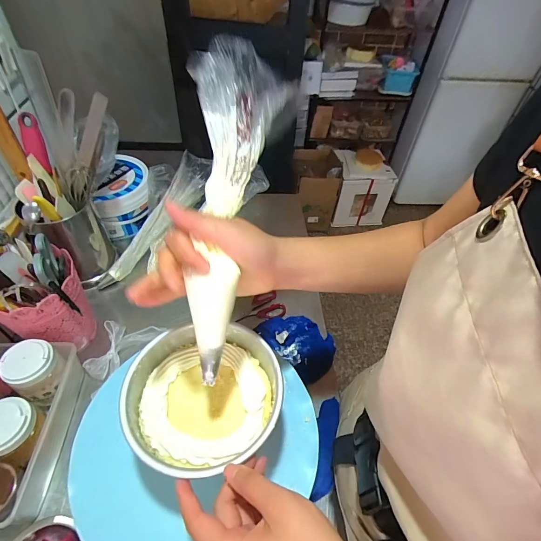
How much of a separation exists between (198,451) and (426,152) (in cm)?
207.4

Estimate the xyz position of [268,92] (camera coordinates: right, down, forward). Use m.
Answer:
(-0.002, -0.189, 0.352)

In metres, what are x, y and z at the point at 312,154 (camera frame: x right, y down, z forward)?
(0.245, -0.682, 1.951)

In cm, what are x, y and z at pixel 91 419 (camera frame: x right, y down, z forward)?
(-23.0, 19.1, 42.7)

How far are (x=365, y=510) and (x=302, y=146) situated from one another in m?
1.974

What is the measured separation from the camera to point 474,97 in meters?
1.742

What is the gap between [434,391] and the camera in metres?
0.209

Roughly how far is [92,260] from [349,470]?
63.4 cm

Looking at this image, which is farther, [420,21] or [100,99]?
[420,21]

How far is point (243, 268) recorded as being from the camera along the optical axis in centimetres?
30.7

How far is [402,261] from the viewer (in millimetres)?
369

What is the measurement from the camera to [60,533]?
1.445 feet

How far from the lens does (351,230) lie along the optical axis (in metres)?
2.123

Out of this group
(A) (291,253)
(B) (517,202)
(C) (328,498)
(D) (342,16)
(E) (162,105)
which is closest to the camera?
(B) (517,202)

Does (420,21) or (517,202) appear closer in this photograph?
(517,202)

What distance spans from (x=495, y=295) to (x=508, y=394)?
0.172 feet

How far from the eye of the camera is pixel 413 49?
1.918 meters

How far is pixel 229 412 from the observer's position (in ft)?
1.253

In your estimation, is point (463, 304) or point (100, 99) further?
point (100, 99)

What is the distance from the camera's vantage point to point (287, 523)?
0.252 m

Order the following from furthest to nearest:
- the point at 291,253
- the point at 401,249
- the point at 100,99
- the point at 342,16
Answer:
the point at 342,16 > the point at 100,99 > the point at 401,249 > the point at 291,253

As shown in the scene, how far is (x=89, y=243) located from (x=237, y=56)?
0.538 metres

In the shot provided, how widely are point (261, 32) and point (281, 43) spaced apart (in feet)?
0.287
